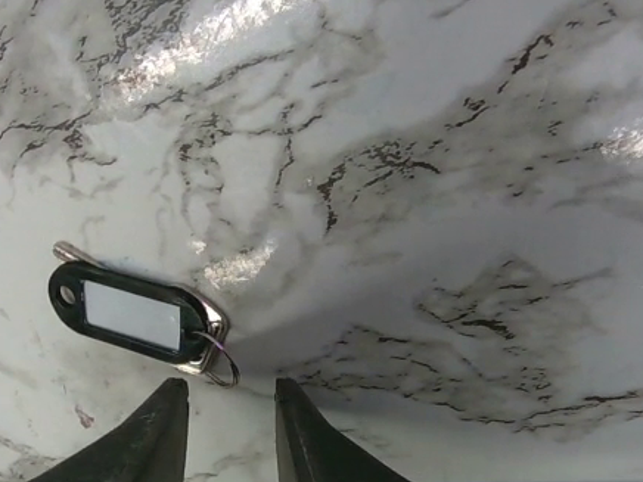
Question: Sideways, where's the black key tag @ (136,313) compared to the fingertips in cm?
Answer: left 2.5

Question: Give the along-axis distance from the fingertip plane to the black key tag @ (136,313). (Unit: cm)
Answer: 1.8

